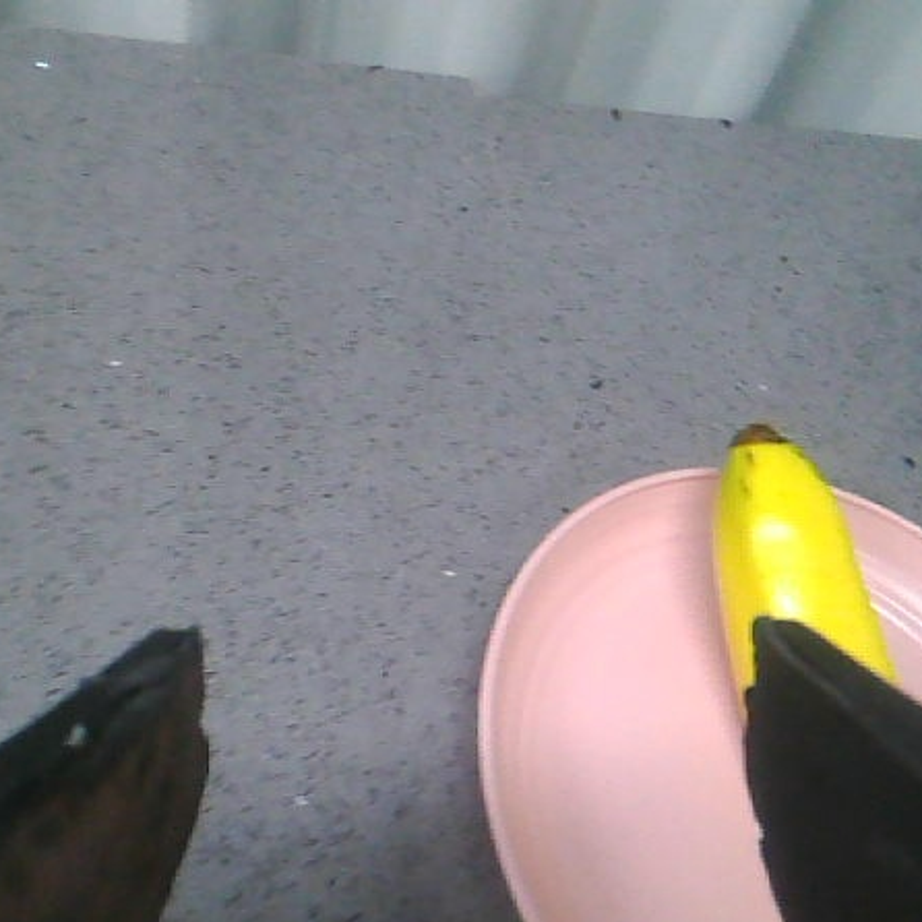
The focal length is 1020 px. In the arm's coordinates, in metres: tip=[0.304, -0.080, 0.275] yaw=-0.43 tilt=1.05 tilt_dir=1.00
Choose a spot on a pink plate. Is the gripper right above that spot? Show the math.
Pink plate: pixel (608, 722)
Where the gripper would land: below the picture
Error right in the picture ~ 0.084 m
Error up in the picture ~ 0.076 m
Picture right, in the arm's axes = (cos(yaw), sin(yaw)) = (cos(-0.43), sin(-0.43)) = (0.909, -0.417)
Picture up, in the arm's axes = (-sin(yaw), cos(yaw)) = (0.417, 0.909)
Move = error right * picture right + error up * picture up = 0.084 * (0.909, -0.417) + 0.076 * (0.417, 0.909) = (0.108, 0.034) m
Target = tip + move = (0.304, -0.080) + (0.108, 0.034) = (0.412, -0.046) m
Distance to move = sqrt(0.108**2 + 0.034**2) = 0.113 m
Lined up (within 0.02 m)? 0.113 >= 0.02, so no
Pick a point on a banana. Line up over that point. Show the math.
Banana: pixel (788, 567)
Where the gripper would land: below the picture
Error right in the picture ~ 0.118 m
Error up in the picture ~ 0.104 m
Picture right, in the arm's axes = (cos(yaw), sin(yaw)) = (cos(-0.43), sin(-0.43)) = (0.909, -0.417)
Picture up, in the arm's axes = (-sin(yaw), cos(yaw)) = (0.417, 0.909)
Move = error right * picture right + error up * picture up = 0.118 * (0.909, -0.417) + 0.104 * (0.417, 0.909) = (0.151, 0.045) m
Target = tip + move = (0.304, -0.080) + (0.151, 0.045) = (0.455, -0.035) m
Distance to move = sqrt(0.151**2 + 0.045**2) = 0.158 m
Lined up to begin with (within 0.02 m)? 0.158 >= 0.02, so no
